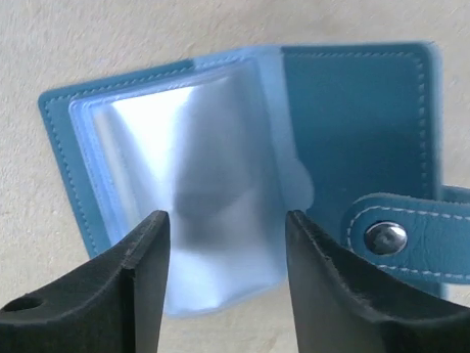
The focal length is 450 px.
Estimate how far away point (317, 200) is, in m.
0.160
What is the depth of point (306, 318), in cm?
11.1
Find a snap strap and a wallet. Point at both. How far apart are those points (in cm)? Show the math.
Snap strap: pixel (426, 238), depth ≈ 12.1 cm
Wallet: pixel (228, 138), depth ≈ 16.1 cm
Offset in the image plane ≈ 6.2 cm
Depth offset = 16.1 - 12.1 = 4.0 cm
Total distance = √(offset in the image plane² + depth offset²) = √(6.2² + 4.0²) = 7.4 cm
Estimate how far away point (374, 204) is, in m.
0.122
